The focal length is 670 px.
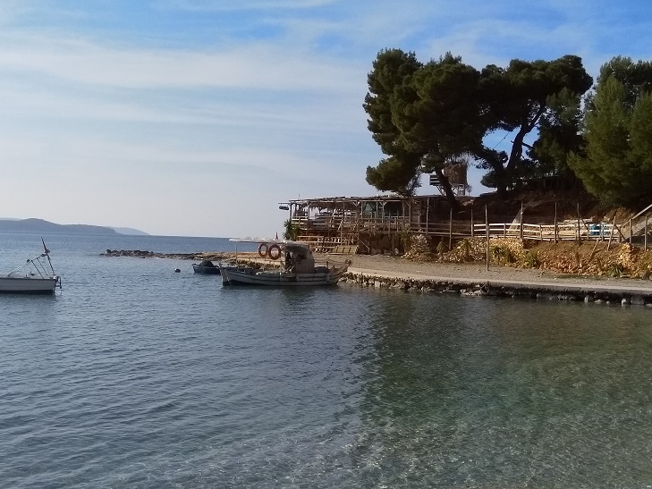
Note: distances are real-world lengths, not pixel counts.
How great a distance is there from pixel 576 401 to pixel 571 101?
37767 mm

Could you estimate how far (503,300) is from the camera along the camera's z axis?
109ft

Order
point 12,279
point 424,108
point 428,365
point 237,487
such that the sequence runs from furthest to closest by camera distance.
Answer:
point 424,108 → point 12,279 → point 428,365 → point 237,487

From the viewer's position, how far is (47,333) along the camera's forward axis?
24.9m

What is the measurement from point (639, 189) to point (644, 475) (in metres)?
33.3

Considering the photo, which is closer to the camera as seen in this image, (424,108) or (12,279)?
(12,279)

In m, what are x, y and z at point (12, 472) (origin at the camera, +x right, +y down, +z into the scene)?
(-4.91, 3.58, 10.42)

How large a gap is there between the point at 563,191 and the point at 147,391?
41459mm

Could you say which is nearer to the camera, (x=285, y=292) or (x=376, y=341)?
(x=376, y=341)

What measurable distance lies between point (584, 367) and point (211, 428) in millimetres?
10354

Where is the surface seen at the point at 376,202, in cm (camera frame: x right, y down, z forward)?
(437, -361, 5722)

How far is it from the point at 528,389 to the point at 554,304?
17.2 meters

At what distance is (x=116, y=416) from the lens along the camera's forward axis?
13375 mm

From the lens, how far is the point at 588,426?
12628mm

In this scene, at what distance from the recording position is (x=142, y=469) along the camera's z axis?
1049 cm

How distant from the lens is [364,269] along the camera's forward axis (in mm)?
46542

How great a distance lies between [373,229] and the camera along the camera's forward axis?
5514cm

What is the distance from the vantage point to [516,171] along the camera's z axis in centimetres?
5008

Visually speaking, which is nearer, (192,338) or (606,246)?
(192,338)

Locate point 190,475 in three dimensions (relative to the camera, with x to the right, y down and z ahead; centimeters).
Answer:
(-209, 356, 1029)

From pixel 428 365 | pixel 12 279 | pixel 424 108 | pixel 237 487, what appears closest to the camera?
pixel 237 487

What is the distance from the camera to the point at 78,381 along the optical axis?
16494 millimetres

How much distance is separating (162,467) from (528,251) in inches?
1386
